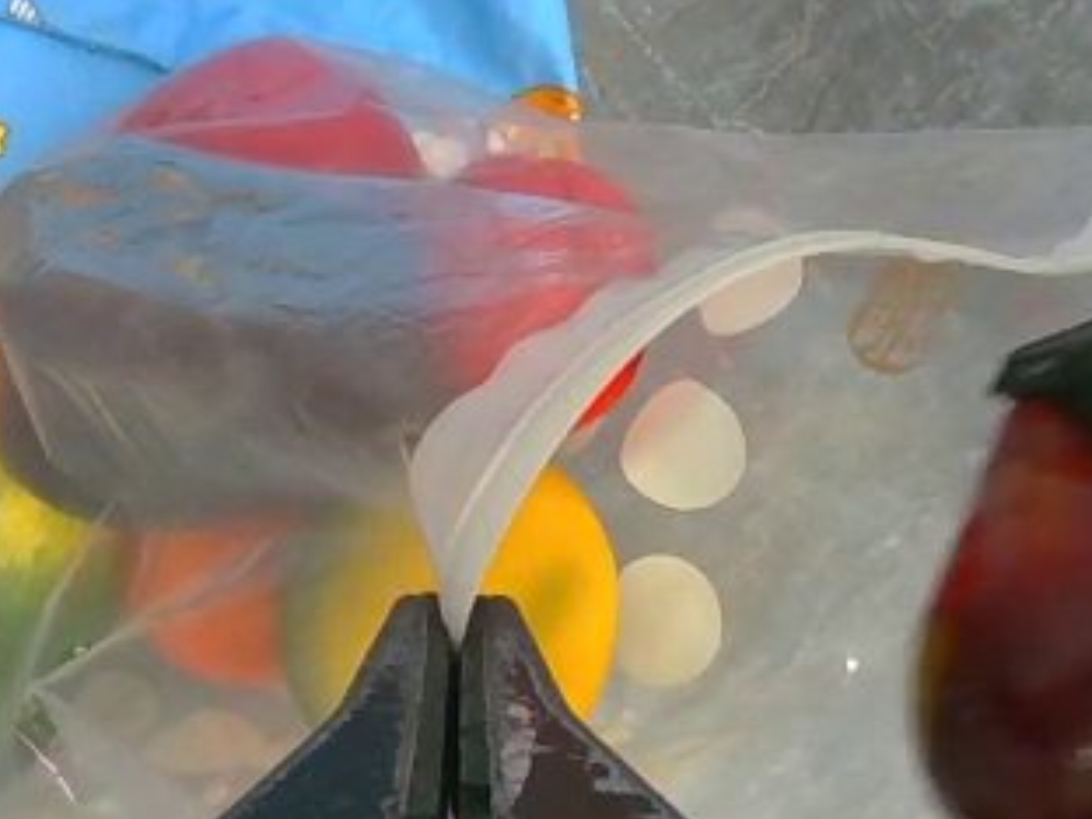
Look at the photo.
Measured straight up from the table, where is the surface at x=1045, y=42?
approximately 0.000 m
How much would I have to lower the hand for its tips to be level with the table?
approximately 0.233 m
